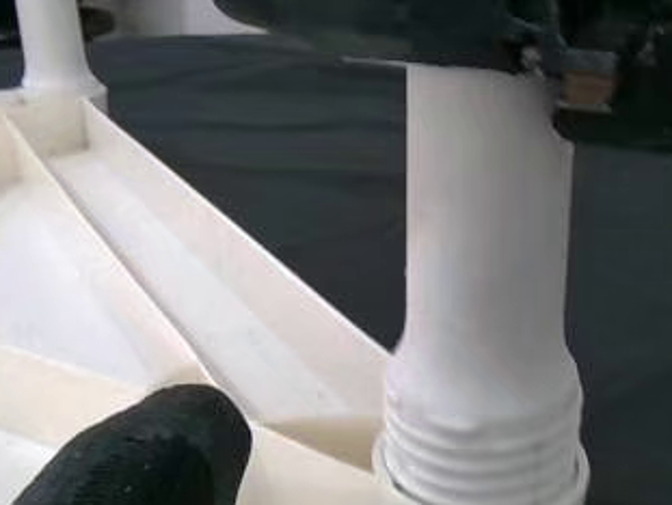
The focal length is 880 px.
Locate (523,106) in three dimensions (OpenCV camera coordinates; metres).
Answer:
(0.039, -0.030, 0.180)

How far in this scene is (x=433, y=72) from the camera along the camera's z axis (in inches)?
7.20

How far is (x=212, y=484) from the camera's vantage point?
88mm

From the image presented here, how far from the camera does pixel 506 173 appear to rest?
0.614ft

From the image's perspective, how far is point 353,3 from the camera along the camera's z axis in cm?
16.7

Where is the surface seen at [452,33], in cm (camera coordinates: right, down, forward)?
(2.2, -4.0, 16.2)

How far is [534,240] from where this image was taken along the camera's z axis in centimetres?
19.6

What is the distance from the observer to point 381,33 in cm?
16.9

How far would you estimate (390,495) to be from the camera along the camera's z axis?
224 mm

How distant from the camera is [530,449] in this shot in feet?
0.69

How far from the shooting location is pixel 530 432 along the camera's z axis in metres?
0.21

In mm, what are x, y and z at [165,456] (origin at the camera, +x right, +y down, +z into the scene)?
(-15, 19, 82)
